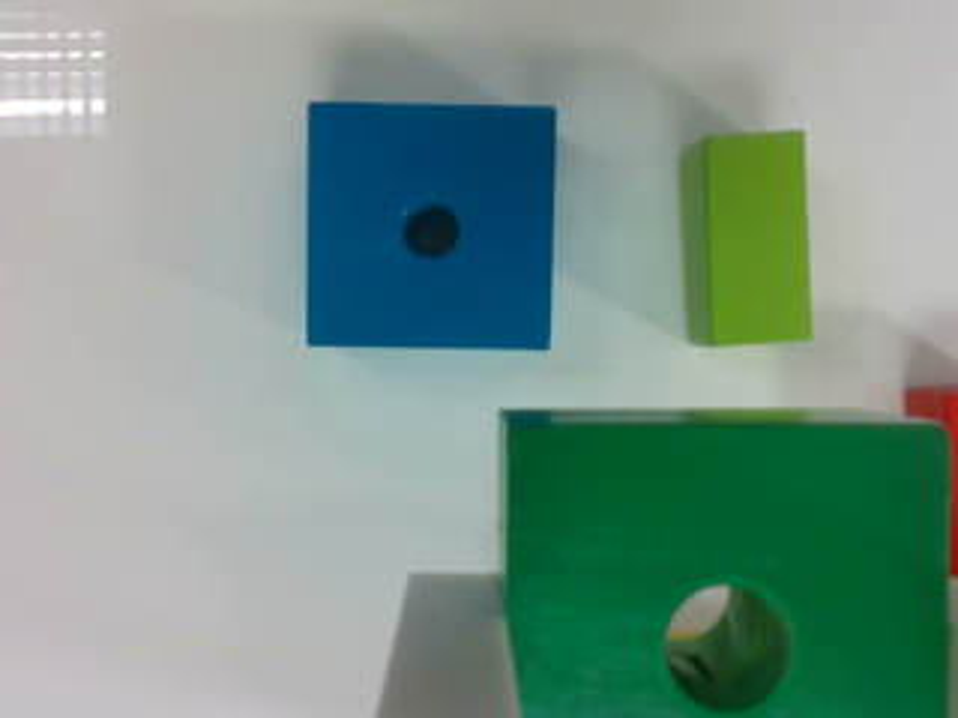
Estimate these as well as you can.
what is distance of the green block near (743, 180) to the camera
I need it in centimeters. 26.1 centimeters from the camera.
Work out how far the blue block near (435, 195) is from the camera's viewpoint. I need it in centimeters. 26.0 centimeters, roughly.
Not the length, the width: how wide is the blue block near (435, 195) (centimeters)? roughly 6.9 centimeters
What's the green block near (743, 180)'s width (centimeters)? Around 3.4 centimeters across.
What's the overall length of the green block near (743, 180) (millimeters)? Around 58 millimeters, longest side.
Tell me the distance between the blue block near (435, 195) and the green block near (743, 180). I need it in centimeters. Close to 8.7 centimeters.
